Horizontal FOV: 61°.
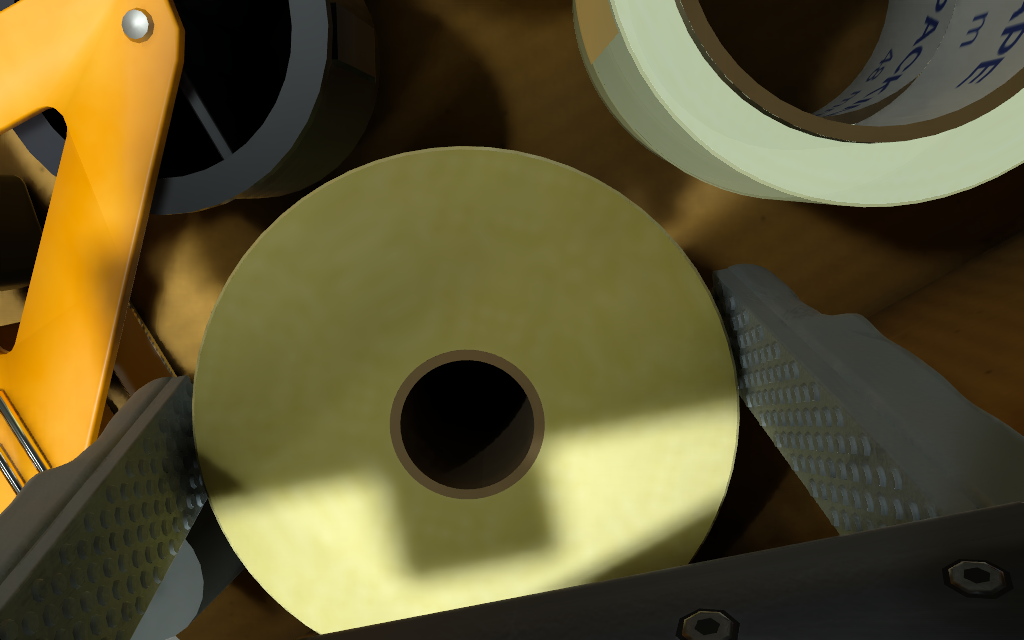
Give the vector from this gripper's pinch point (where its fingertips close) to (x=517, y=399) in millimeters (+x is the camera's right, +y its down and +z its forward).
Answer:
(12, 8, 26)

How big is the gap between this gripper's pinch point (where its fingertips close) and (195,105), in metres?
0.083

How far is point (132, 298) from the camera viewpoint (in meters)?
0.260

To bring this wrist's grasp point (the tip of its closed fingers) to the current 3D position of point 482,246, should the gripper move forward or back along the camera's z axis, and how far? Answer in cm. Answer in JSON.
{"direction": "back", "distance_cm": 2.6}

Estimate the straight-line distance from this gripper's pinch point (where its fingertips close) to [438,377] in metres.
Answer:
0.052

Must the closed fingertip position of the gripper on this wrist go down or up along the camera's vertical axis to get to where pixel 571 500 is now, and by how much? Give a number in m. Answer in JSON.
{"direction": "down", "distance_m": 0.023}

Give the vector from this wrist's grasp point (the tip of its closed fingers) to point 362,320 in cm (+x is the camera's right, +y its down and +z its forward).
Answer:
(-1.7, -1.1, -2.4)

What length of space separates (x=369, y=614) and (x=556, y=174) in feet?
0.304

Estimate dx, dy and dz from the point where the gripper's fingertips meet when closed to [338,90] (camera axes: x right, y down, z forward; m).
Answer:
(-0.031, -0.066, 0.023)

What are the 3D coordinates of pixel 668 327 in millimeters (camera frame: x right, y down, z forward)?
(29, 1, 162)

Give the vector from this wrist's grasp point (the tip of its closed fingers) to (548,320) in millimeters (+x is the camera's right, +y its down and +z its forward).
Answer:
(18, -11, -24)

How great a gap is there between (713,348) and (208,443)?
9.7cm

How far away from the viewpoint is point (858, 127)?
16.2 centimetres

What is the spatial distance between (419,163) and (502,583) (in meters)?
0.082

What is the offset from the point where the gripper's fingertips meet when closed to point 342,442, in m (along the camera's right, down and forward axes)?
(-0.021, 0.012, -0.021)

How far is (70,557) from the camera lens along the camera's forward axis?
0.410 feet

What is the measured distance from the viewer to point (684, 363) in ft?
0.535

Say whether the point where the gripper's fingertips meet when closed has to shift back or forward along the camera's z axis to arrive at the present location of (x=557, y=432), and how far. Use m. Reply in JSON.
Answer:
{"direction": "back", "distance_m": 0.020}

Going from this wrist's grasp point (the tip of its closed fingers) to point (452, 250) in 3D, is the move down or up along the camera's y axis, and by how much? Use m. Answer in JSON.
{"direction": "up", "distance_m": 0.024}

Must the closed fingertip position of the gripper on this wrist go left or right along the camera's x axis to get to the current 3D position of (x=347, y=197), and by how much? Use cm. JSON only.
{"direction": "left", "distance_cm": 1.9}
